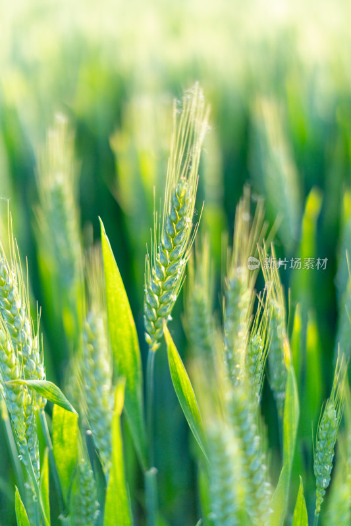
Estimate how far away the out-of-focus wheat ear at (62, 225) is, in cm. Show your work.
Endpoints: (55, 116), (70, 338)
Real size ≈ 12.2 cm
Size in the image = √((70 − 55)² + (338 − 116)²) = 223 px
Focal length ≈ 1840 px
Depth = focal length × real size / size in the image = 1840 × 12.2 / 223 = 100.7 cm
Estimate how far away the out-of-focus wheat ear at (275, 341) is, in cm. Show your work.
Endpoints: (270, 245), (282, 416)
Real size ≈ 8.6 cm
Size in the image = √((282 − 270)² + (416 − 245)²) = 171 px
Depth = focal length × real size / size in the image = 1840 × 8.6 / 171 = 92.5 cm
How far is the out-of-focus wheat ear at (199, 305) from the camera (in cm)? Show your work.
Endpoints: (203, 238), (202, 358)
Real size ≈ 6.2 cm
Size in the image = √((203 − 202)² + (358 − 238)²) = 120 px
Depth = focal length × real size / size in the image = 1840 × 6.2 / 120 = 95.1 cm
